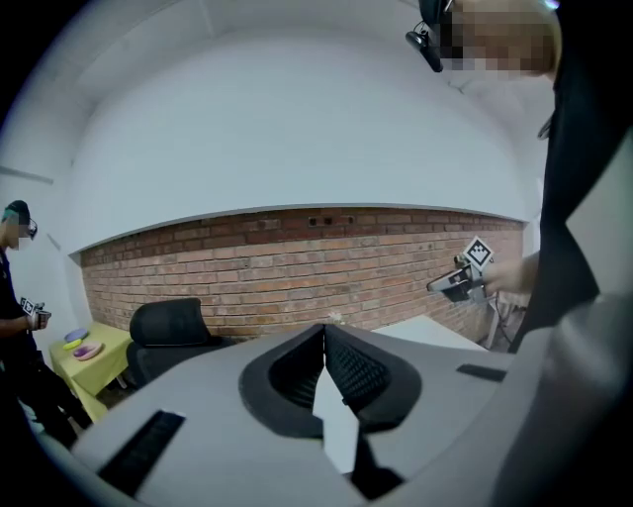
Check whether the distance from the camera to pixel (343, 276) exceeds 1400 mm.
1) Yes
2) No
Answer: 2
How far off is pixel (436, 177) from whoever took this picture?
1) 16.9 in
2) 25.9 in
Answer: 2
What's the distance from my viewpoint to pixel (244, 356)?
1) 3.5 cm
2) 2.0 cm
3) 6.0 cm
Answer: 3
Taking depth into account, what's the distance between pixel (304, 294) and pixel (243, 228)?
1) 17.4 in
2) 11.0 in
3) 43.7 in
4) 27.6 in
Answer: 1
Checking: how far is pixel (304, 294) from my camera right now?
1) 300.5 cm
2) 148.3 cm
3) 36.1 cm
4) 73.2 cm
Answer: 4
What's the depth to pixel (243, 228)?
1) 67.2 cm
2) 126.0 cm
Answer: 1
